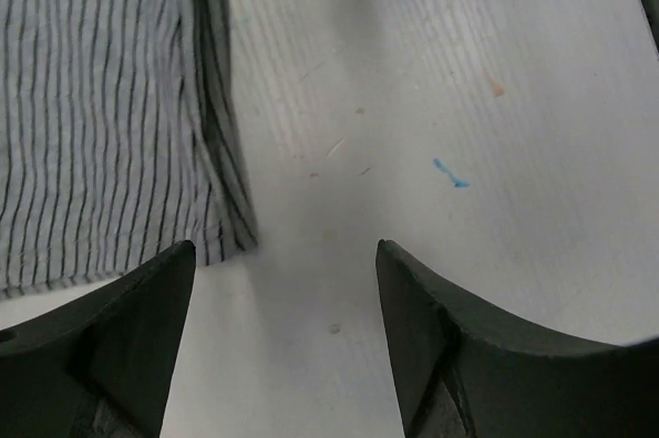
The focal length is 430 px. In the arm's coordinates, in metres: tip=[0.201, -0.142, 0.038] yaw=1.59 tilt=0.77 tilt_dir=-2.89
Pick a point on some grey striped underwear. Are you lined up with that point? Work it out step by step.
Grey striped underwear: pixel (94, 149)
Where the gripper would land if lowered straight down: (306, 228)
Error right in the picture ~ -0.096 m
Error up in the picture ~ 0.031 m
Picture right, in the arm's axes = (cos(yaw), sin(yaw)) = (cos(1.59), sin(1.59)) = (-0.019, 1.000)
Picture up, in the arm's axes = (-sin(yaw), cos(yaw)) = (-1.000, -0.019)
Move = error right * picture right + error up * picture up = -0.096 * (-0.019, 1.000) + 0.031 * (-1.000, -0.019) = (-0.029, -0.097) m
Target = tip + move = (0.201, -0.142) + (-0.029, -0.097) = (0.172, -0.239) m
Distance to move = sqrt((-0.029)**2 + (-0.097)**2) = 0.101 m
Lined up (within 0.02 m)? 0.101 >= 0.02, so no
